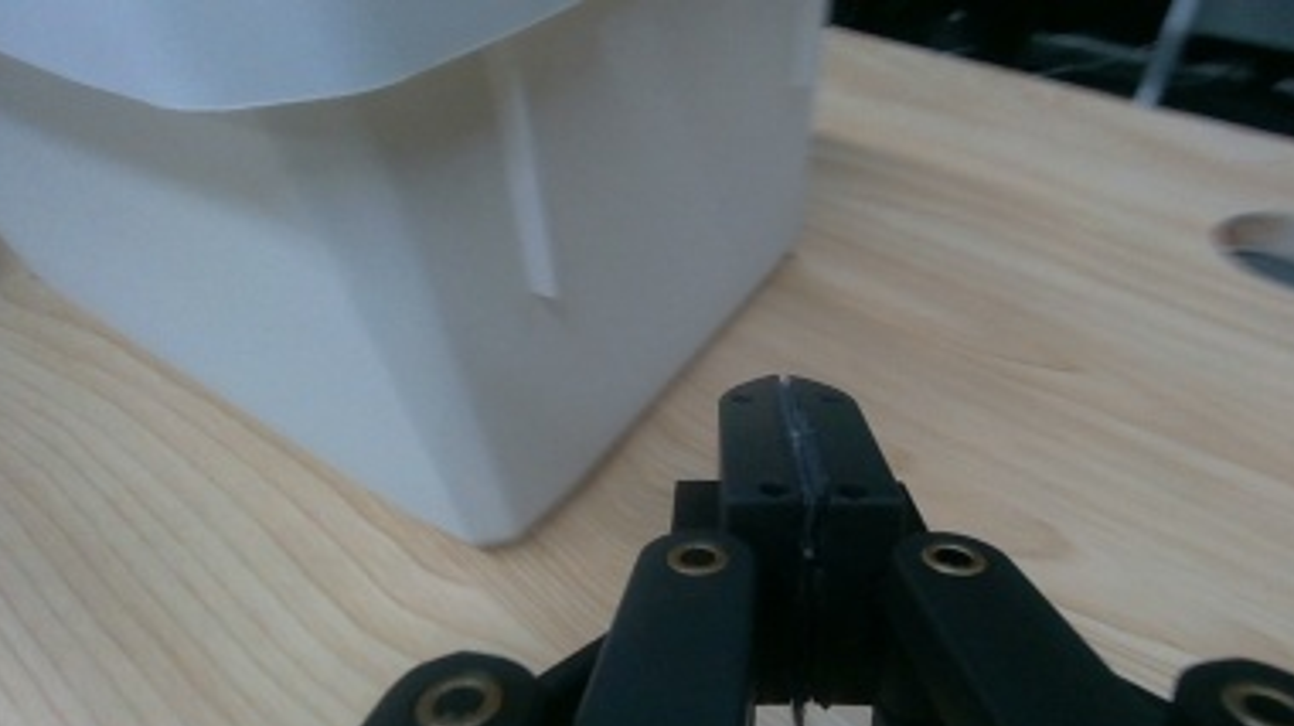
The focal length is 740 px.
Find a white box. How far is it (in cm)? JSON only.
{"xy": [410, 257], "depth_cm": 11.4}
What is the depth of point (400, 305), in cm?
12.0
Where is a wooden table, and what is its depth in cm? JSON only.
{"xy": [1077, 410], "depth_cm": 20.5}
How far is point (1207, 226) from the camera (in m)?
0.265
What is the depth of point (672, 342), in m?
0.198
